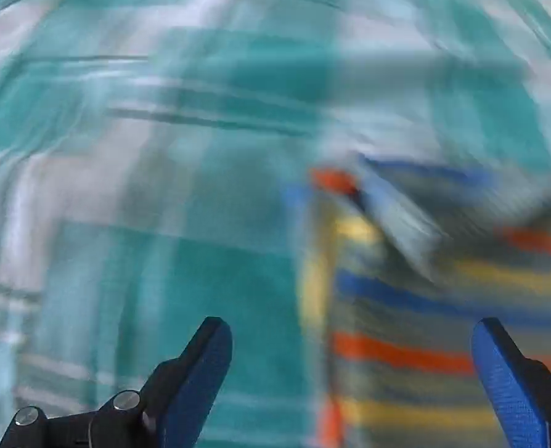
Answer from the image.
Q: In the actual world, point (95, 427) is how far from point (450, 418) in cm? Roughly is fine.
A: about 15 cm
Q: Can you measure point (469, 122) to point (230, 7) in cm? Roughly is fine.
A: about 20 cm
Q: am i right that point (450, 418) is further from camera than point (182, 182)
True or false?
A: false
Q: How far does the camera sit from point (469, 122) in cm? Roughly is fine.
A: about 23 cm
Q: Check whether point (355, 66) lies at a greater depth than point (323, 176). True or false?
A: true
